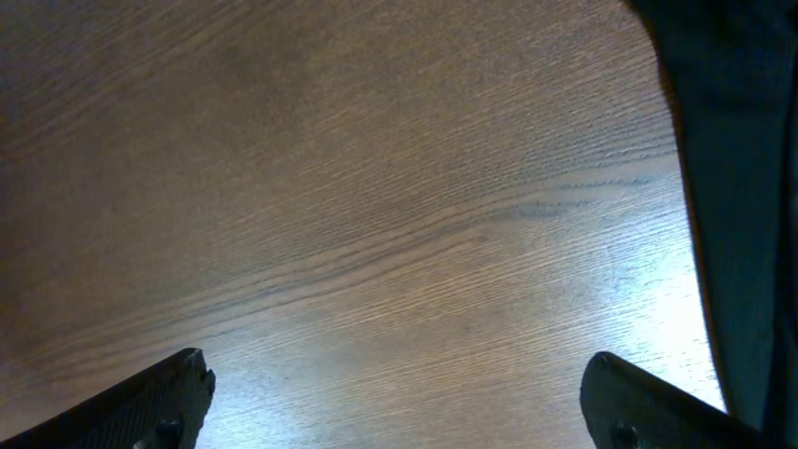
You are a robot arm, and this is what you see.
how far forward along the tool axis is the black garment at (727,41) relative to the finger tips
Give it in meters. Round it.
Roughly 0.14m
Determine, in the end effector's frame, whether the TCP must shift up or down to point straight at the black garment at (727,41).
Up
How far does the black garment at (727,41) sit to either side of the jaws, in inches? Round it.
6in to the right
